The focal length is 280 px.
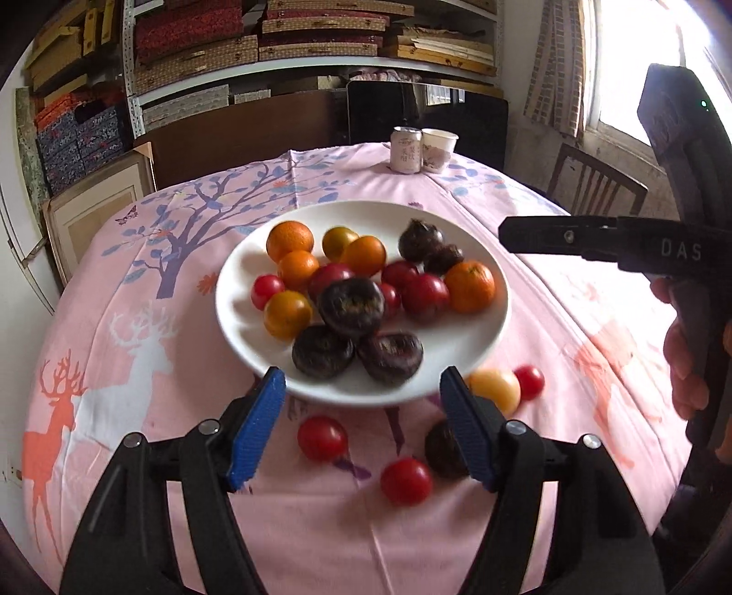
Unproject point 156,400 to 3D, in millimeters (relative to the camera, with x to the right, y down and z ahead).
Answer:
(-168, 80, 174)

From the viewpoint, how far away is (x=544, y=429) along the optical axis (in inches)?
6.33

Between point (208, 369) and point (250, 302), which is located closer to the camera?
point (208, 369)

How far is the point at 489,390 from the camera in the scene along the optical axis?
15.5cm

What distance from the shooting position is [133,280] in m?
0.277

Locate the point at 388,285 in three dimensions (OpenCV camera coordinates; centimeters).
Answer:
(2.1, -1.3, 22.6)

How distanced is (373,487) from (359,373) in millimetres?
79

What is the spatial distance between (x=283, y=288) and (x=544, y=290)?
0.273 metres

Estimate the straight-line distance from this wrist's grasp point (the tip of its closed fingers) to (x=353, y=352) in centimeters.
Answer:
6.1

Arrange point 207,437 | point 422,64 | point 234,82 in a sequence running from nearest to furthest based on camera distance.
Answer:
1. point 207,437
2. point 234,82
3. point 422,64

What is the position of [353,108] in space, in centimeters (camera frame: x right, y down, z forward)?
(-3.5, -81.7, 98.9)

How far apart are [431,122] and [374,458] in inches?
55.35

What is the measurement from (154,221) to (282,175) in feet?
0.866

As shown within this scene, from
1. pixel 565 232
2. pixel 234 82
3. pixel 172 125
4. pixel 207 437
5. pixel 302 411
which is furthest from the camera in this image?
pixel 234 82

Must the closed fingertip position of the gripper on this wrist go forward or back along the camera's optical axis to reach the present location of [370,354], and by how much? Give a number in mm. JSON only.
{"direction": "forward", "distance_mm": 48}

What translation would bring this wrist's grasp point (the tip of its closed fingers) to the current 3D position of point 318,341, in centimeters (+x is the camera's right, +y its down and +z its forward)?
(-2.9, -0.8, 5.6)

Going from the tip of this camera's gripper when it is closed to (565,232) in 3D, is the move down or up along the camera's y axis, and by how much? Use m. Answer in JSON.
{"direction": "up", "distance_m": 0.066}

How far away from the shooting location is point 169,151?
0.848m

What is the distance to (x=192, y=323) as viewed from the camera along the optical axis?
233 millimetres

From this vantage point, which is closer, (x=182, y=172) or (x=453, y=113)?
(x=182, y=172)

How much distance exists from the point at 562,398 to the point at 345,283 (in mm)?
197

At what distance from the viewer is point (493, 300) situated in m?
0.223

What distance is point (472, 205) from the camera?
41.6 centimetres

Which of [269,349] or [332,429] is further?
[269,349]

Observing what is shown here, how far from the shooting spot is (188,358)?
0.674ft

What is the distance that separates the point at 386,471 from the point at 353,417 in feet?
0.165

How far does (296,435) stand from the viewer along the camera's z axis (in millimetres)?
168
